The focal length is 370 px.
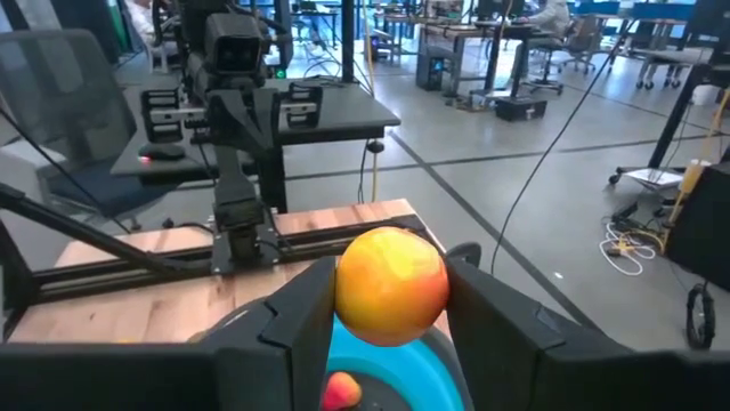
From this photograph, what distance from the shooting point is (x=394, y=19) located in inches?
216.49

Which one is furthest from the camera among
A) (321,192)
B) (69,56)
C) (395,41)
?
(395,41)

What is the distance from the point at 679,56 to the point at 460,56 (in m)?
2.809

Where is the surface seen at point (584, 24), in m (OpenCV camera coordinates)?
(3.149, -2.577, 5.157)

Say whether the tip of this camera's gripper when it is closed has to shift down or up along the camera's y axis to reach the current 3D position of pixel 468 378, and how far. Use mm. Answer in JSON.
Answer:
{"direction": "down", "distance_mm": 23}

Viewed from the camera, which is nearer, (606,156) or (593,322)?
(593,322)

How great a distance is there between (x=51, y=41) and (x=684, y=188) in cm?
323.7

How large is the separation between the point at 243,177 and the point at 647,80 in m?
7.052

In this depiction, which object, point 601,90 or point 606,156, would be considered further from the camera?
point 601,90

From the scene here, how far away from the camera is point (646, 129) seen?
4051 millimetres

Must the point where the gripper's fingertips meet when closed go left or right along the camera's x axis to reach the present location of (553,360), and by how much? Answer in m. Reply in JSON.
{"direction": "right", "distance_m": 0.019}

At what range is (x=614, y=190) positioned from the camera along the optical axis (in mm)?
2867

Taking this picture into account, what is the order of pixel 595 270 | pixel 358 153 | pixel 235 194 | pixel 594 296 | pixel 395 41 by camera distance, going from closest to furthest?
1. pixel 235 194
2. pixel 594 296
3. pixel 595 270
4. pixel 358 153
5. pixel 395 41

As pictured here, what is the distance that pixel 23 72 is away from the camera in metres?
1.486

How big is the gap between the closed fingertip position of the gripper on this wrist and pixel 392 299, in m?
0.017

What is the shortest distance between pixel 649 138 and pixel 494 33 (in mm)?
2024

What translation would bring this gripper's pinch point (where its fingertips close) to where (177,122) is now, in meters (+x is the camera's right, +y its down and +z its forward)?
(-0.194, -0.102, 0.255)

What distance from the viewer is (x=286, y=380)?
5.9 cm

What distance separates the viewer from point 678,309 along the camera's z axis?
1798 mm

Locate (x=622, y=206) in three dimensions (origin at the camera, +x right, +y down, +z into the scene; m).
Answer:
(1.885, -0.007, 2.644)

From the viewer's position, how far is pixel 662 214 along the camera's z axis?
2.431 meters

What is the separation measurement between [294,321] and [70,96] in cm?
211.6

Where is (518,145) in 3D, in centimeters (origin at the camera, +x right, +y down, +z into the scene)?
(155.5, -61.0, 365.0)

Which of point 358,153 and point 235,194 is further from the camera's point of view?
point 358,153

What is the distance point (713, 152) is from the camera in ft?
10.435

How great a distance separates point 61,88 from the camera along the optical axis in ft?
5.293

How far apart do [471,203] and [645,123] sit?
3.110 meters
